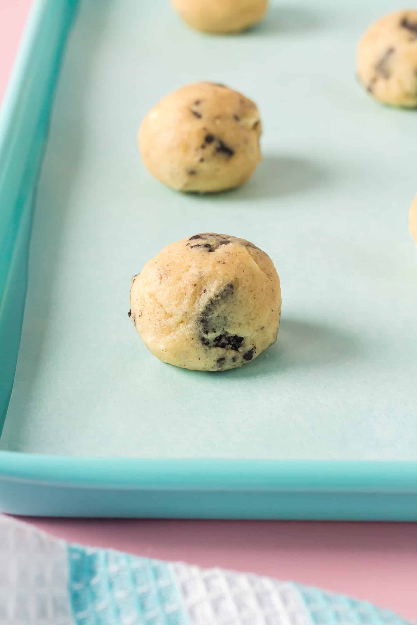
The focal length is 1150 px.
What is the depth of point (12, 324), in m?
0.314
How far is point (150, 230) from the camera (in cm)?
35.3
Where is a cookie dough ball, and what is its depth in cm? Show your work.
Pixel: (207, 302)
Opposite edges: (129, 312), (279, 294)
Apparent span = √((279 − 129)² + (312 − 294)²) = 151 px
Actual span ≈ 3.9 cm
Depth = focal length × actual span / apparent span = 1150 × 3.9 / 151 = 29.7 cm
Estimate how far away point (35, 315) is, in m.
0.319
